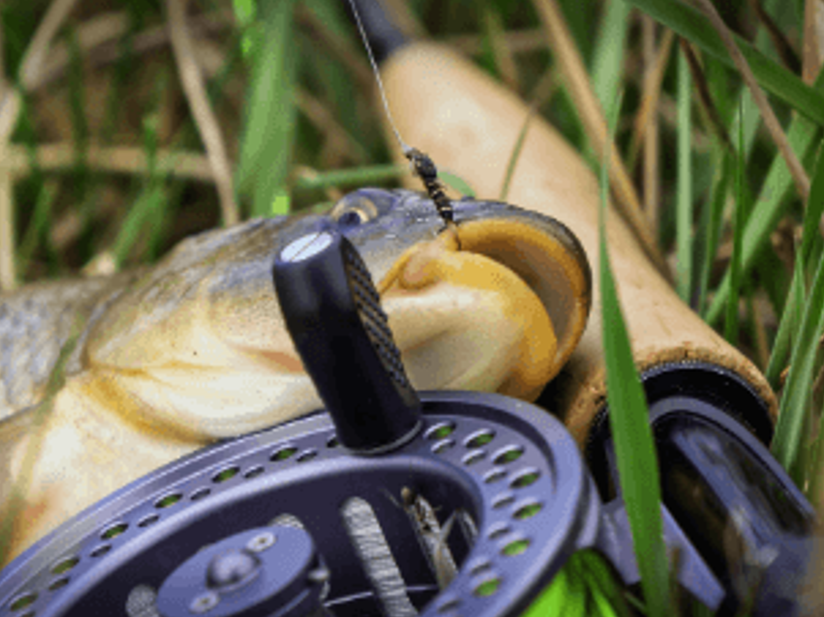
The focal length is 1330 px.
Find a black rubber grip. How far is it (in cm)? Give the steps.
Pixel: (345, 342)
Endpoints: (301, 238), (391, 449)
Span in pixels = √((391 - 301)² + (449 - 238)²) = 229 px
Real span ≈ 2.5 cm
Depth = focal length × real span / span in pixels = 1330 × 2.5 / 229 = 14.5 cm
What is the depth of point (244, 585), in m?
0.130
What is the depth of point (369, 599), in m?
0.155
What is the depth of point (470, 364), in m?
0.166
